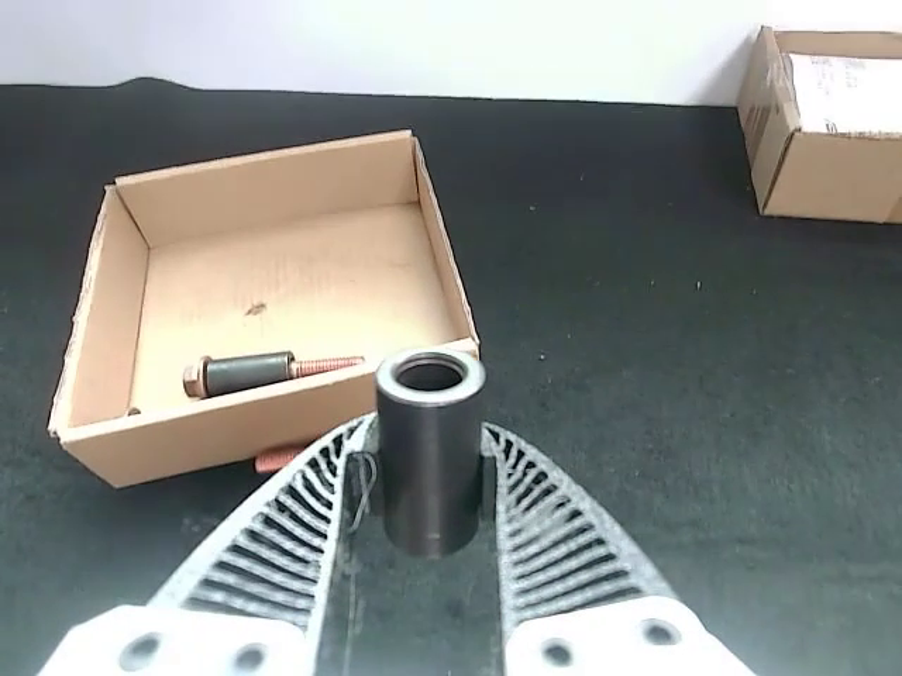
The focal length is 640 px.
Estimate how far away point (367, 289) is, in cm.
31.7
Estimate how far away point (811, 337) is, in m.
0.290
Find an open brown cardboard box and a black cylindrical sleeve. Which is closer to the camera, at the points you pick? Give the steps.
Open brown cardboard box: pixel (85, 302), depth ≈ 27.0 cm
Black cylindrical sleeve: pixel (430, 424), depth ≈ 10.9 cm
Comparison: 10.9 < 27.0
Answer: black cylindrical sleeve
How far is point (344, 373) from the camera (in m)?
0.240
